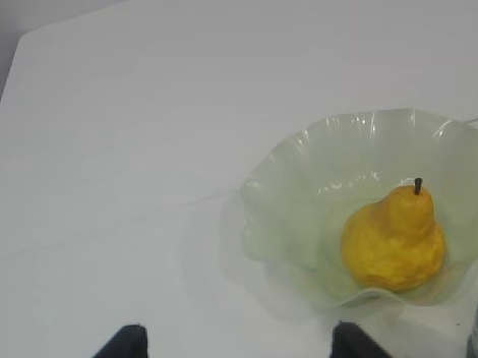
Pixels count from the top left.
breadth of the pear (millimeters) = 71
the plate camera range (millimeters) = 457
